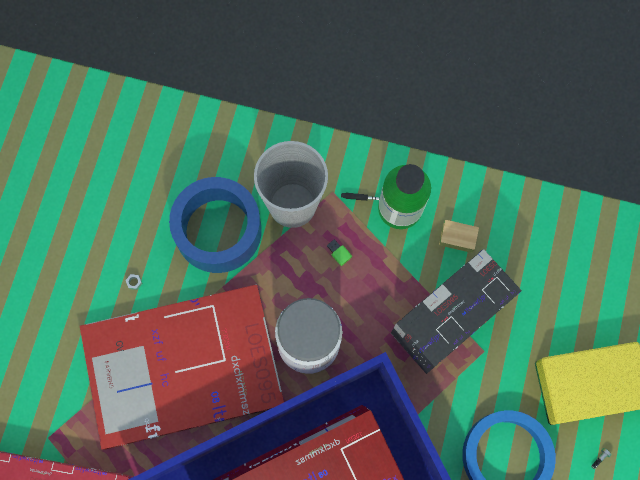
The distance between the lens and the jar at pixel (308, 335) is 94.9 centimeters.
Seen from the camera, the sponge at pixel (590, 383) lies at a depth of 101.1 centimeters.
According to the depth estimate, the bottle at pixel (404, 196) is 99.8 centimeters from the camera.
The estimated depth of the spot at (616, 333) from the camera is 106.2 centimeters.
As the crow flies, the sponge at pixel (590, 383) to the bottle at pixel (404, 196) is 29.4 centimeters.
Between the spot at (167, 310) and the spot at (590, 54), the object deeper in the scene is the spot at (590, 54).
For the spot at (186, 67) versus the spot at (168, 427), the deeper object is the spot at (186, 67).
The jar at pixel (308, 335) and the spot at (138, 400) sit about 22.0 centimeters from each other.
